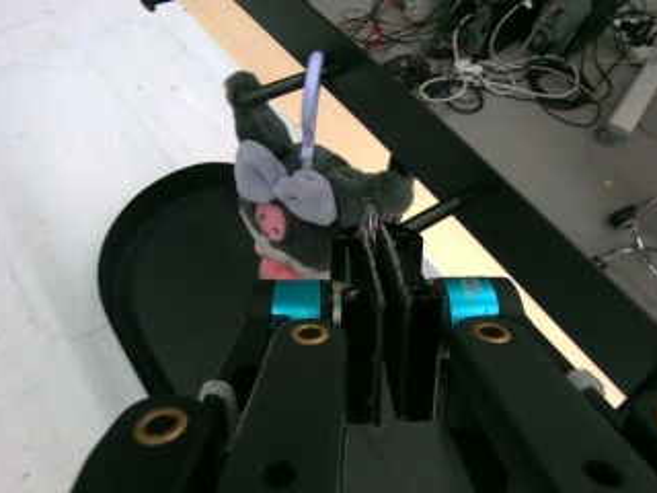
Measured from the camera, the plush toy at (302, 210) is 183 mm away.
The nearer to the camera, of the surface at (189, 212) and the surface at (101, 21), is the surface at (189, 212).
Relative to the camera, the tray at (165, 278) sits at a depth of 308 mm.
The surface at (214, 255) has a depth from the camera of 319 mm.
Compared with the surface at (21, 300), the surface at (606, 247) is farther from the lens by 831 mm.
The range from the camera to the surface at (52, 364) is 276 mm.
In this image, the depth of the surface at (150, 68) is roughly 412 mm.
